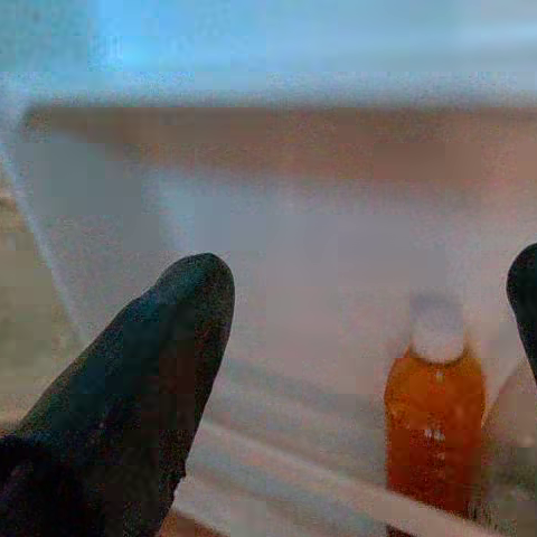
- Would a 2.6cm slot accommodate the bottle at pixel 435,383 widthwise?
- no
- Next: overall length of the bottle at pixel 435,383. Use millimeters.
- 115mm
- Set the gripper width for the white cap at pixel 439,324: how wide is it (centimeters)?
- 3cm
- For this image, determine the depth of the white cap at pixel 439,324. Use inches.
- 9in
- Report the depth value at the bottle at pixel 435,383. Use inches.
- 9in
